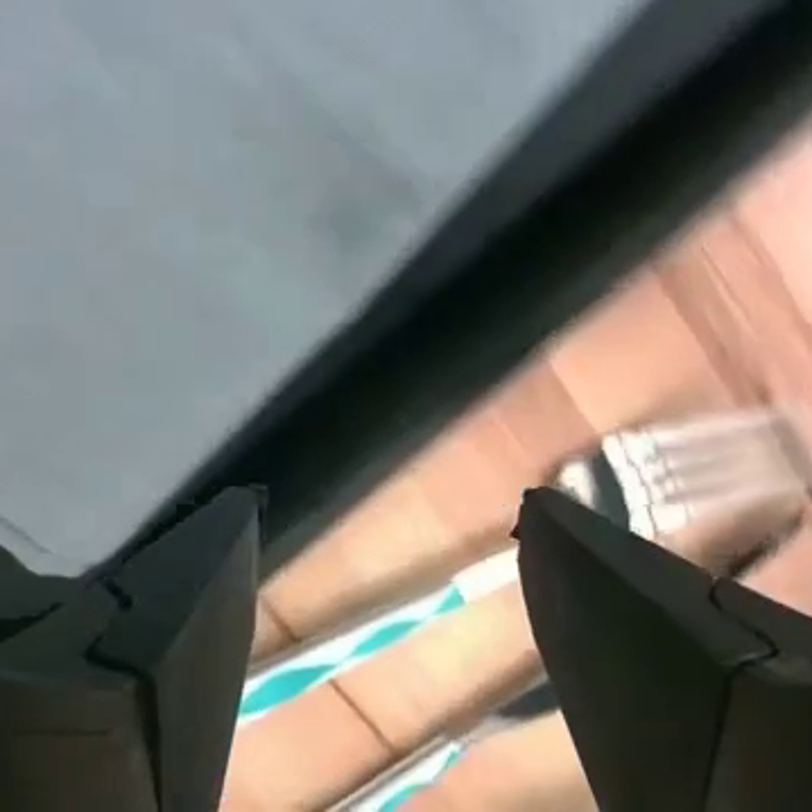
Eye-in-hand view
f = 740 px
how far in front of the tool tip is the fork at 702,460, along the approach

Looking down the gripper's axis, the fingertips are behind the fork at 702,460 by 82 mm.

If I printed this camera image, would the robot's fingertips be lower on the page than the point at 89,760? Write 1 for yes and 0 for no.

0.

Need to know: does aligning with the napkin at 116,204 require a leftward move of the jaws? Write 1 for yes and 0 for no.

1

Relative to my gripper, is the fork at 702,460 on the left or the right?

Relative to my fingers, the fork at 702,460 is on my right.

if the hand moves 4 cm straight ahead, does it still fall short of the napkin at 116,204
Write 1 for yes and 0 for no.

1

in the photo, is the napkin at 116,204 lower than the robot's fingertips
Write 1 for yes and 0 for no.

0.

